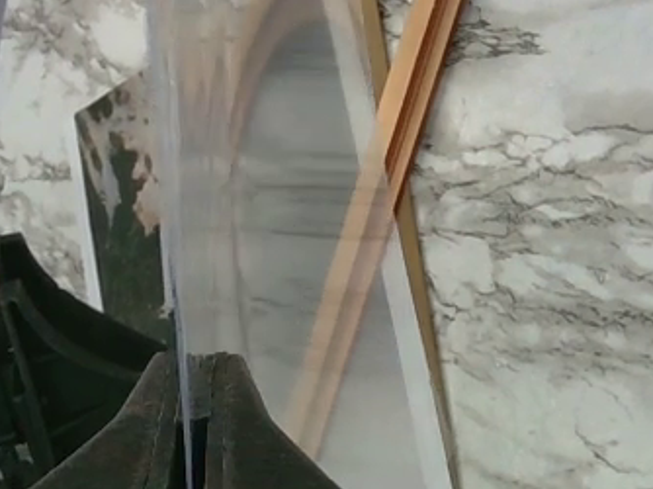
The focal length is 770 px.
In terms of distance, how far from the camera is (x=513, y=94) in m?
0.418

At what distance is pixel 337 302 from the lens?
0.462 m

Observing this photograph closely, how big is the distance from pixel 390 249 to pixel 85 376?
186mm

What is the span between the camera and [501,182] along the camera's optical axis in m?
0.421

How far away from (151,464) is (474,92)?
1.232 ft

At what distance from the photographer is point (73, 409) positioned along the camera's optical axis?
1.254 feet

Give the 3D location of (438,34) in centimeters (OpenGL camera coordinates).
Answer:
(6.0, 11.4, -43.1)

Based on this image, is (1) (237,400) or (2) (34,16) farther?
(2) (34,16)

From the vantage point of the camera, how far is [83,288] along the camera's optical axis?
636mm

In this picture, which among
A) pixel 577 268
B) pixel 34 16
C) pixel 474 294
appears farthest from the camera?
pixel 34 16

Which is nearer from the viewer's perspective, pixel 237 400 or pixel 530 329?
pixel 237 400

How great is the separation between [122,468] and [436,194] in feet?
1.220

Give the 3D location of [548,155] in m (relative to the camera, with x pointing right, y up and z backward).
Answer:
(0.111, 0.045, -0.406)

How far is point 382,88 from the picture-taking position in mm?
457

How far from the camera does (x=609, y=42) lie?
390 millimetres

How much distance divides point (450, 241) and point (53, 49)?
433 mm

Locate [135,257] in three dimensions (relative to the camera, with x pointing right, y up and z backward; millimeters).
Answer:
(-150, -10, -592)

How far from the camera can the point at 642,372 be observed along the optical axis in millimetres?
376

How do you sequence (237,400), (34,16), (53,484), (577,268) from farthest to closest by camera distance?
(34,16), (577,268), (237,400), (53,484)

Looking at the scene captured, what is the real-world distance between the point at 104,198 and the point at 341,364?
0.266 metres

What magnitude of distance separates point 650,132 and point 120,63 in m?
0.409

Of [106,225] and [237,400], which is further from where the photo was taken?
[106,225]

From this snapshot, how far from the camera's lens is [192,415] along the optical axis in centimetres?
10.2
